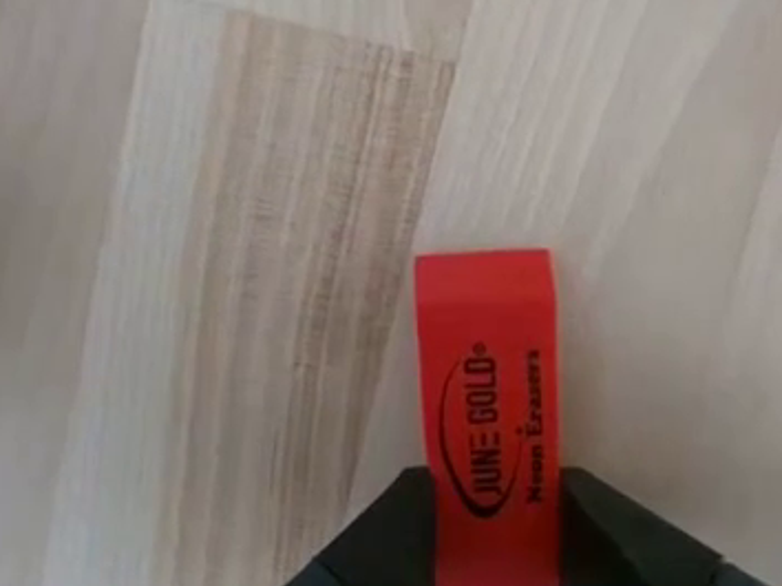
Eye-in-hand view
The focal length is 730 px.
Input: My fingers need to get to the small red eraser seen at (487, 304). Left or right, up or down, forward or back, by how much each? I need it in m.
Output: left: 0.003 meters, up: 0.031 meters, forward: 0.002 meters
